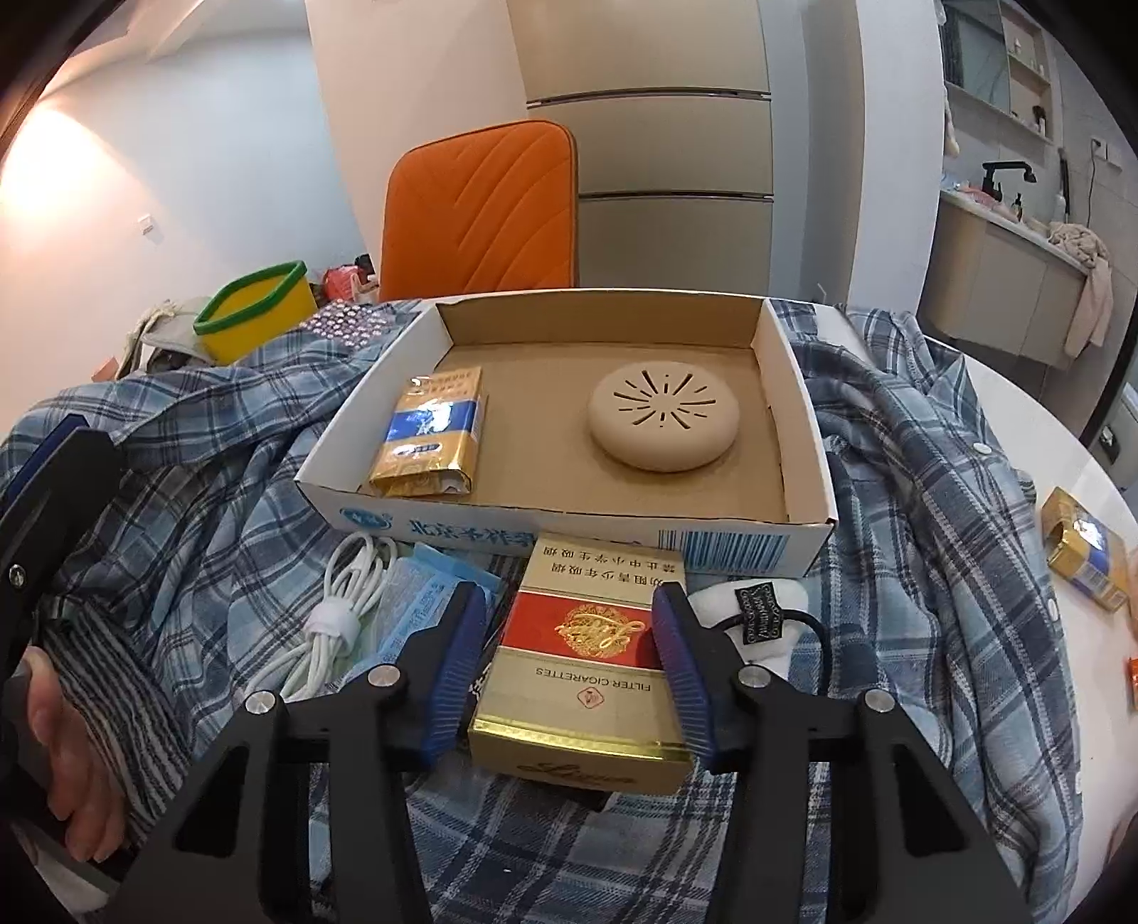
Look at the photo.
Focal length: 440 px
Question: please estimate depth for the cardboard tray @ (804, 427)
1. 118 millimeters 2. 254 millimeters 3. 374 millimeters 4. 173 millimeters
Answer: 4. 173 millimeters

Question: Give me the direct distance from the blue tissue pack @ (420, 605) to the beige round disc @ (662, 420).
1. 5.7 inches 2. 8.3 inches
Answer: 1. 5.7 inches

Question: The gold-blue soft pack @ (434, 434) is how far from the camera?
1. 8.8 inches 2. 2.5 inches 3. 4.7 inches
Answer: 1. 8.8 inches

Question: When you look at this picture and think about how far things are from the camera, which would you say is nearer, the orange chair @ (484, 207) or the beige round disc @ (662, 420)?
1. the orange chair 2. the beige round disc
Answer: 2. the beige round disc

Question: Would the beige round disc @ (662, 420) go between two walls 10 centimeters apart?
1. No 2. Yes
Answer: 2. Yes

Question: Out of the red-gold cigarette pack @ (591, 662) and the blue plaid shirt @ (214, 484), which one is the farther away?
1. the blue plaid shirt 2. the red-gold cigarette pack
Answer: 1. the blue plaid shirt

